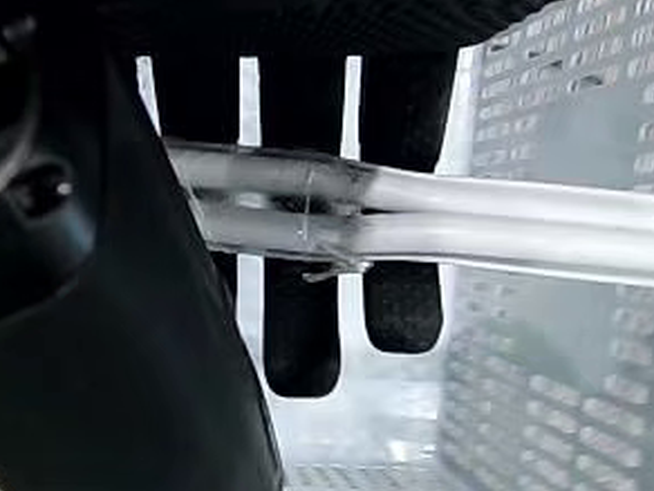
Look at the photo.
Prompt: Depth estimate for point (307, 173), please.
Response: 4.0 inches.

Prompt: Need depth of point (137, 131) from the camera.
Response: 2.3 inches.

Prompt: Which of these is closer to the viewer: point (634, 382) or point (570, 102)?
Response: Point (634, 382).

